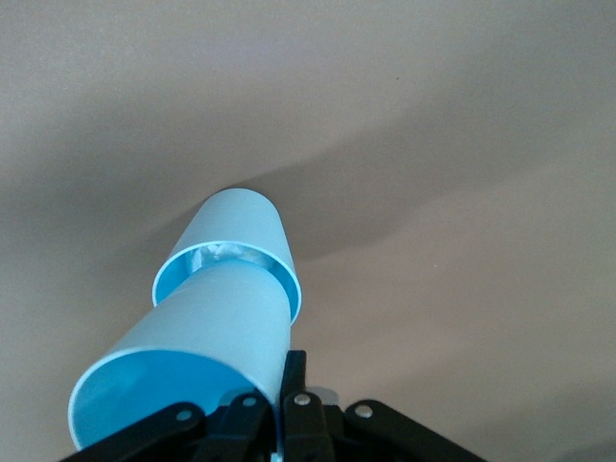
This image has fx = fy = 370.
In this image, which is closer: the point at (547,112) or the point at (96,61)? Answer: the point at (96,61)
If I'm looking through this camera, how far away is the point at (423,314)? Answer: around 32.0 centimetres
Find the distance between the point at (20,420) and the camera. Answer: around 34.7 centimetres
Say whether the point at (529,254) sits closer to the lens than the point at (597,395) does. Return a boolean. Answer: true
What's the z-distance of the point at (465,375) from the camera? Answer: around 36.8 centimetres
